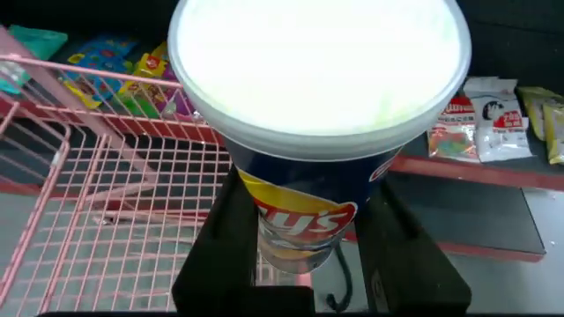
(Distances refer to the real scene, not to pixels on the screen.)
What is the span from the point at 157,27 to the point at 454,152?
79.2 cm

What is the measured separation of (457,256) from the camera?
1.07m

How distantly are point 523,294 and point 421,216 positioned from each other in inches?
19.40

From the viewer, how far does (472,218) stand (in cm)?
104.9

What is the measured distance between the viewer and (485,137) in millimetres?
676

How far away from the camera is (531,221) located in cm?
107.8

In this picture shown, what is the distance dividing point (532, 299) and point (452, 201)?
455mm

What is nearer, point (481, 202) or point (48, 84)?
point (48, 84)

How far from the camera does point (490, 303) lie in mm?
1017

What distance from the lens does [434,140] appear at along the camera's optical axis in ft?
2.18

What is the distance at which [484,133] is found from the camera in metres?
0.68

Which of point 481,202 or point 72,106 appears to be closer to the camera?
point 72,106

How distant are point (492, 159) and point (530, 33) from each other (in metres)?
0.34

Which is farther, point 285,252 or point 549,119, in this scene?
point 549,119

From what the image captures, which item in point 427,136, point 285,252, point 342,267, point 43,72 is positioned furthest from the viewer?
point 342,267

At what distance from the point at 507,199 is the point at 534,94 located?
48.3 cm

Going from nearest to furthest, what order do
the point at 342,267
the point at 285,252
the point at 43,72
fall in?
1. the point at 285,252
2. the point at 43,72
3. the point at 342,267

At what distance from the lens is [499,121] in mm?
686

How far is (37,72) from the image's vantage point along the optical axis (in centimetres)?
38.2

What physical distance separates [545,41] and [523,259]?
30.38 inches

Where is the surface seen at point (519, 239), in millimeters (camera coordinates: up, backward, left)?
(-272, -1044, -871)

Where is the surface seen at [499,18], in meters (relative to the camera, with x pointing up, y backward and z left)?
(0.348, -0.670, -0.512)

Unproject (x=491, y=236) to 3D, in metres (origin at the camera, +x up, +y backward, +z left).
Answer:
(-0.260, -1.031, -0.758)
